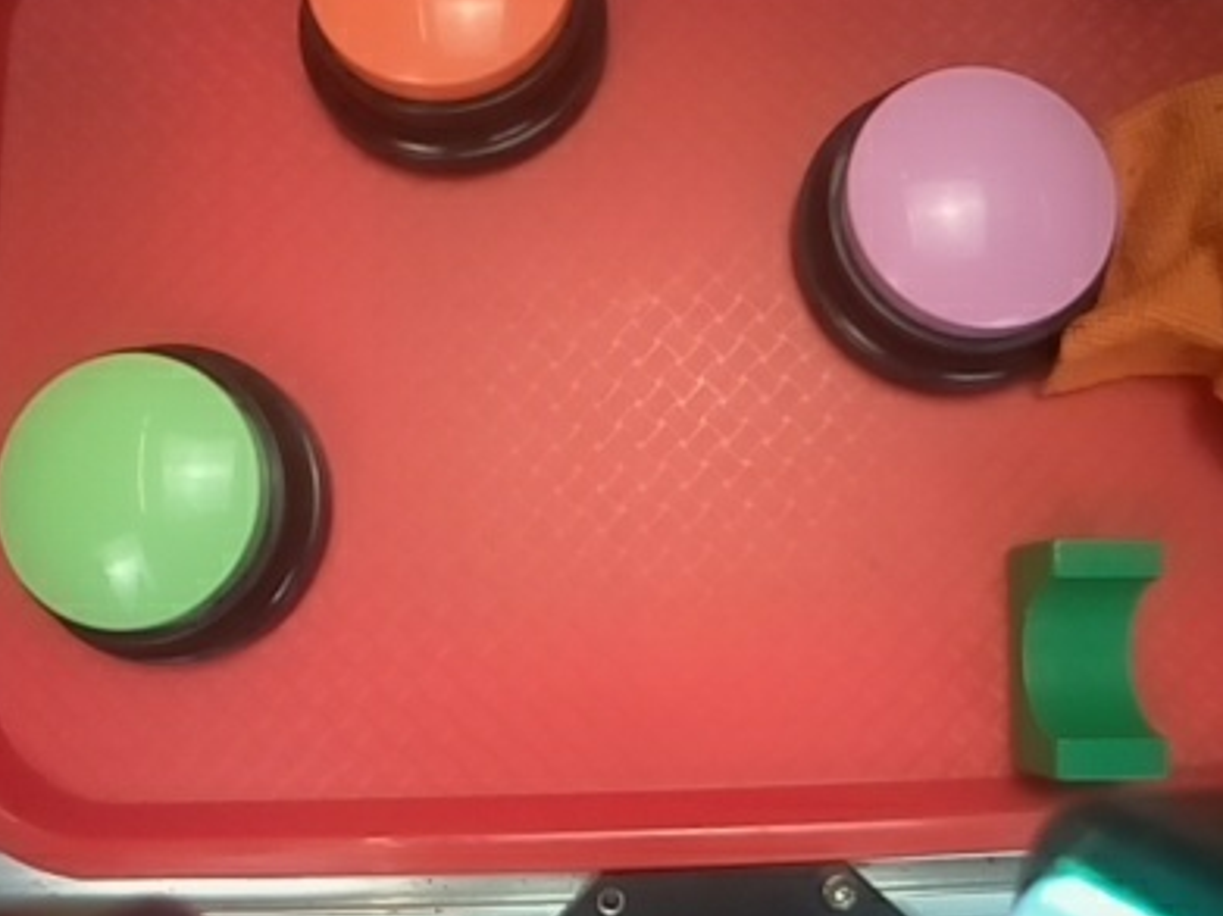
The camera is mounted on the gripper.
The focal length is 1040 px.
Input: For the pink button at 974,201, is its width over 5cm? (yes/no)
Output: Yes
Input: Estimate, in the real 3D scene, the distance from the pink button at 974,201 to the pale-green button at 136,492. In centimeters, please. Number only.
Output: 22.1
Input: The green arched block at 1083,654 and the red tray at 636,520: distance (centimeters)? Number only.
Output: 12.5
